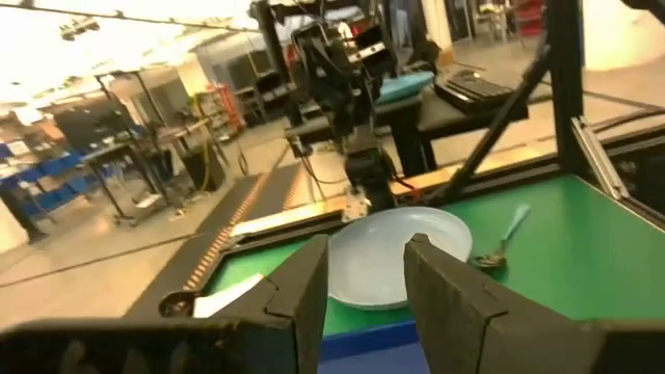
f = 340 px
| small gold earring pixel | no small gold earring in this image |
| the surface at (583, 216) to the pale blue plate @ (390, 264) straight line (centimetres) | 32 |
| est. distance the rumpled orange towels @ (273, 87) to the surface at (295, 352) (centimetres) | not in the image |
